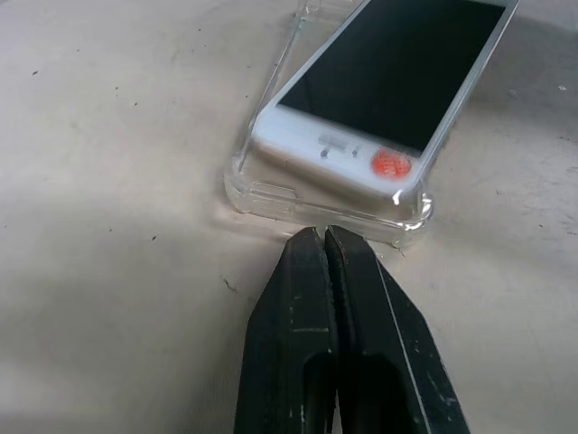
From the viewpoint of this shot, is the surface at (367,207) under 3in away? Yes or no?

No

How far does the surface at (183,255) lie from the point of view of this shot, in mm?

99mm

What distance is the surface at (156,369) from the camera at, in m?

0.082m

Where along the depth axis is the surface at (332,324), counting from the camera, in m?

0.061m

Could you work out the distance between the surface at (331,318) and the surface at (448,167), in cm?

8.0cm

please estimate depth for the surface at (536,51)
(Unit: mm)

155mm

